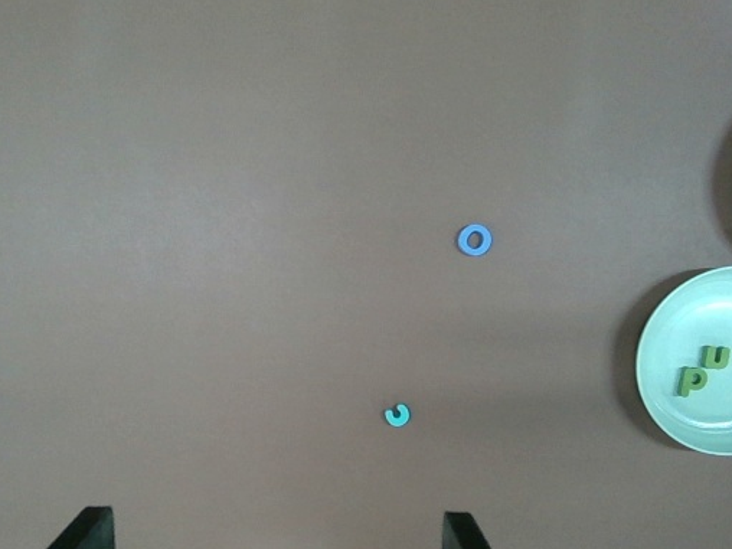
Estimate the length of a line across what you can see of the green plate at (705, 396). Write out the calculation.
True span ~ 18.7 cm
Edges: (703, 274), (703, 451)
Span in the image = 451 - 274 = 177 px
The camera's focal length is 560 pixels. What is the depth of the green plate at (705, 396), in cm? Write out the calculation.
Distance = focal length * true span / span in the image = 560 * 18.7 / 177 = 59.2 cm
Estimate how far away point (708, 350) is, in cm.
58.5
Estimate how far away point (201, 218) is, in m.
0.60
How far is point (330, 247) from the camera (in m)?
0.60
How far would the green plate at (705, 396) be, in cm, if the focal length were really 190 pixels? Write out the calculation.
Distance = focal length * true span / span in the image = 190 * 18.7 / 177 = 20.1 cm
